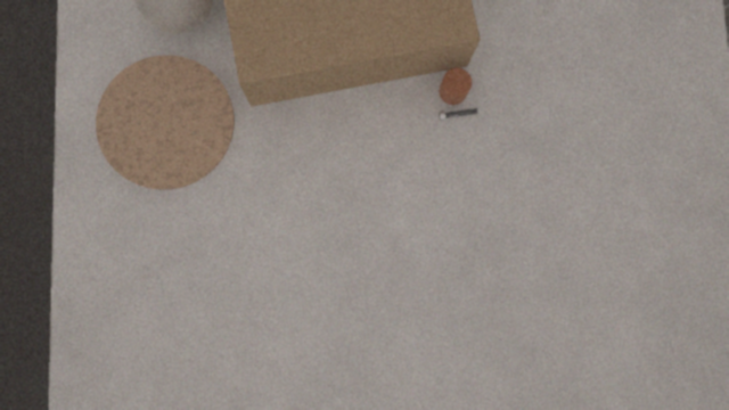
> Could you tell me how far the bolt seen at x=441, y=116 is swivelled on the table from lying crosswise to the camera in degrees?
8°
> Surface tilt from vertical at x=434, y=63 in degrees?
0°
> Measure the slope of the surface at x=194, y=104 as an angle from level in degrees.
0°
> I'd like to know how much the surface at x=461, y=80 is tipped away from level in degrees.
0°
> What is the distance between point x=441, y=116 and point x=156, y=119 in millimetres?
213 mm
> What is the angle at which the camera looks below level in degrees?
82°
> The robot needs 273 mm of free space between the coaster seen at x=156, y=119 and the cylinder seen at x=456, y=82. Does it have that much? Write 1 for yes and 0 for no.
0
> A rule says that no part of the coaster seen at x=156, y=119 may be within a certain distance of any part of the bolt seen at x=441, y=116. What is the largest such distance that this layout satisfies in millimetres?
154 mm
